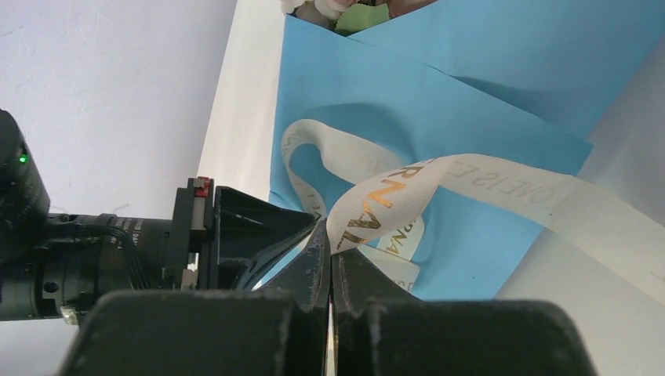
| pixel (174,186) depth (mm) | 717 |
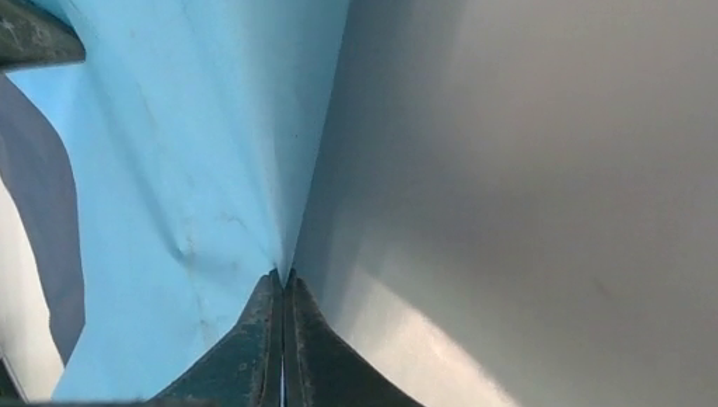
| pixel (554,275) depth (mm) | 119 |
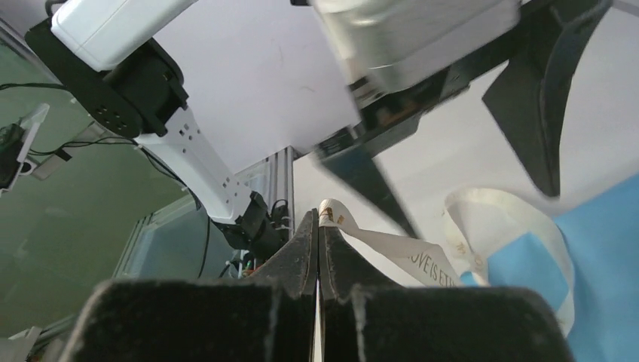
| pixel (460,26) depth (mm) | 92 |
